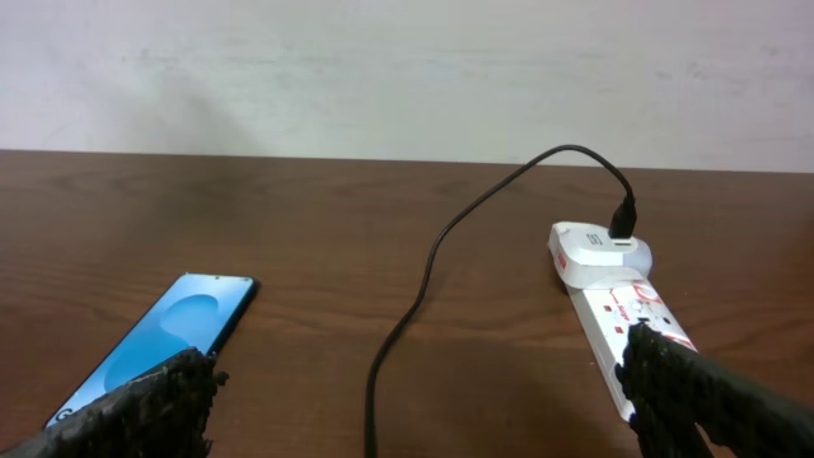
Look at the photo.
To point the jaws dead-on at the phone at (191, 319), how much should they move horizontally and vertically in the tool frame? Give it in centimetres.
Left by 17.0 cm / down by 13.3 cm.
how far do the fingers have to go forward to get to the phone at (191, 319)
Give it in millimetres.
195 mm.
